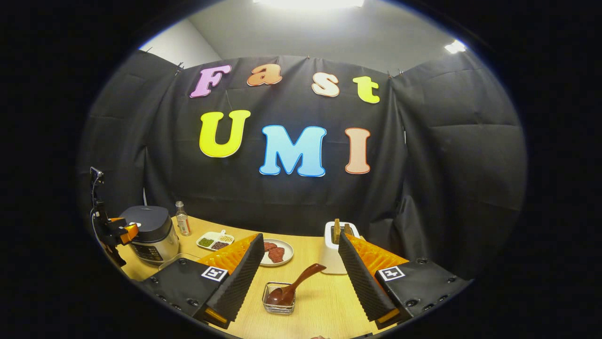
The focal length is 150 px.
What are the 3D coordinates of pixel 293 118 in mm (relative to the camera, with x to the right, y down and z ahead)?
(-50, -333, 777)

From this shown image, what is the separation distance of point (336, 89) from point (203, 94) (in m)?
0.865

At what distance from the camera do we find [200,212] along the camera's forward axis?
0.759m

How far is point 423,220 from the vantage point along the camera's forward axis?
2.003ft

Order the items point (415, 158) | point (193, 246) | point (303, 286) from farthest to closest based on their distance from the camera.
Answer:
1. point (415, 158)
2. point (193, 246)
3. point (303, 286)

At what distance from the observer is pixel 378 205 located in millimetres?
824

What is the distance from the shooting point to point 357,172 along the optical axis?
815mm

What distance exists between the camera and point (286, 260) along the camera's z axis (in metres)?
0.470

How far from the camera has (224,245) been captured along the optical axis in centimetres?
52.0

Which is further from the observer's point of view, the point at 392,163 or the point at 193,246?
the point at 392,163

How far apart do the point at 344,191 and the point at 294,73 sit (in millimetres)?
883

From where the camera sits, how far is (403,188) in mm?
810

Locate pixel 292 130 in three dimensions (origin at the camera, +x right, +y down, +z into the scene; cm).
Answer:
(-5.4, -25.8, 78.0)

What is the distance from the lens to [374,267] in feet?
0.237

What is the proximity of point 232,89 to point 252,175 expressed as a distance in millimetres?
621

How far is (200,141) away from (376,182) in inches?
42.30

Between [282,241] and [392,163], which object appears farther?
[392,163]
